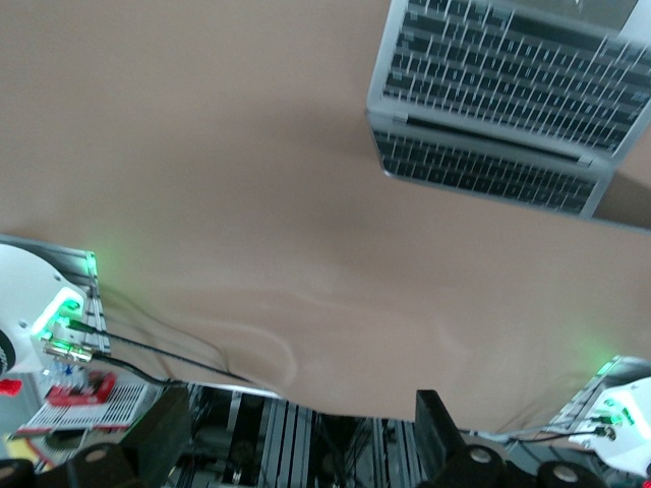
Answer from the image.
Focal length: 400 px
3D dist pixel (7, 184) to pixel (387, 266) = 496 millimetres
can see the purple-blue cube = No
distance pixel (233, 103) to pixel (465, 82) = 245 millimetres
the laptop located at (508, 112) z-depth = 419 millimetres
